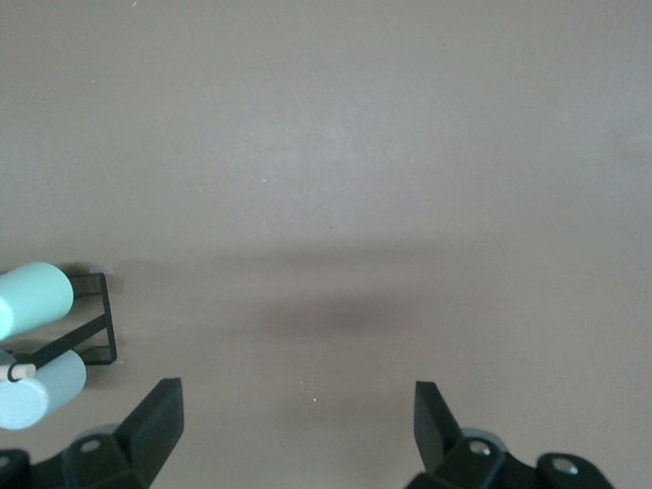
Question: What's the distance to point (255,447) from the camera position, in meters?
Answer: 0.590

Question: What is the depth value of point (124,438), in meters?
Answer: 0.113

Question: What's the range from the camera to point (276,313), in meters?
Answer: 0.562

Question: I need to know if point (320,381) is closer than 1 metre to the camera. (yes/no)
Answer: yes

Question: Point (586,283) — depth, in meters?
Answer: 0.567

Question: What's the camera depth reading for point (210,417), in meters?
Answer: 0.582

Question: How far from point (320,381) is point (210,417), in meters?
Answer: 0.173

